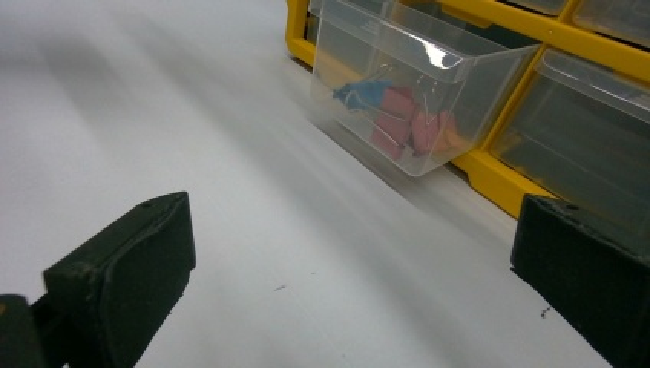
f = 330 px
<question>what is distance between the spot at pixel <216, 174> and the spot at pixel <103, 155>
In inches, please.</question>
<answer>approx 2.8 in</answer>
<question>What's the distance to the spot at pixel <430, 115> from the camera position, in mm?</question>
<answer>Somewhere near 192 mm.</answer>
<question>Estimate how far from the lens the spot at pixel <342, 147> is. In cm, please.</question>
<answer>Looks like 26.8 cm.</answer>
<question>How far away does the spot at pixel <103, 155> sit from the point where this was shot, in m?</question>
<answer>It's roughly 0.208 m from the lens.</answer>
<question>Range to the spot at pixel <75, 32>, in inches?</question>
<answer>About 13.3 in.</answer>
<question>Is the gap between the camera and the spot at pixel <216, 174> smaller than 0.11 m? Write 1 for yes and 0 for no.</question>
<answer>0</answer>
